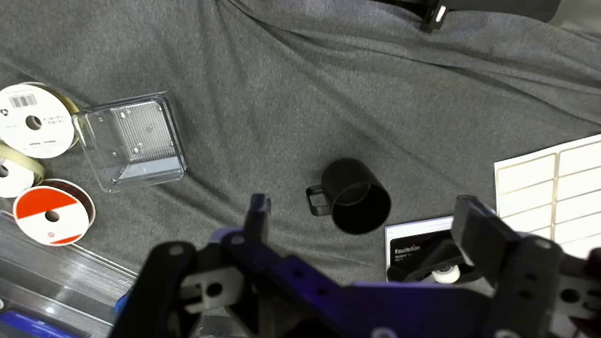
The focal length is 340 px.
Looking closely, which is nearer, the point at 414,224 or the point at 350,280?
the point at 414,224

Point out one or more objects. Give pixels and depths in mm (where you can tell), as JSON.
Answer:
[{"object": "ribbon spools", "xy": [37, 138], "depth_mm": 466}, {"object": "black mug", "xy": [352, 183], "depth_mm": 459}, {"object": "clear container", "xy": [143, 129]}, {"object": "gray cloth", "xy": [263, 118], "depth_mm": 500}]

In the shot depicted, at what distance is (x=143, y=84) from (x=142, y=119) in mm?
48

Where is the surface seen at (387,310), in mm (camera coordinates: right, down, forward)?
(21, 33, 82)

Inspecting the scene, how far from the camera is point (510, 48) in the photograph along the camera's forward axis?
0.488 meters

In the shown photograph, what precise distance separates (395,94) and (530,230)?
1.267 feet

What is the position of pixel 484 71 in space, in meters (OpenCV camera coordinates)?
(0.266, -0.145, 0.501)

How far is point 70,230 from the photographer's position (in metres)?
0.516

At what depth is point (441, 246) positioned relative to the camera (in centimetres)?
58.5

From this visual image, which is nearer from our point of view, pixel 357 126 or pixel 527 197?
pixel 357 126

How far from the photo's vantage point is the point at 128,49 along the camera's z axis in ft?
1.458

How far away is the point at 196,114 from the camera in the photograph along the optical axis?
488 millimetres

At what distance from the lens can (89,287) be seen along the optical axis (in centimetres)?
58.5

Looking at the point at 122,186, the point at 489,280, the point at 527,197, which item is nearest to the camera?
the point at 489,280

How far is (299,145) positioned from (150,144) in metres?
0.214

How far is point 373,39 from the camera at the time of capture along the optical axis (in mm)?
466

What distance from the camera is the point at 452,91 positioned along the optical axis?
1.679 feet

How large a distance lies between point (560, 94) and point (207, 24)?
52.7 centimetres
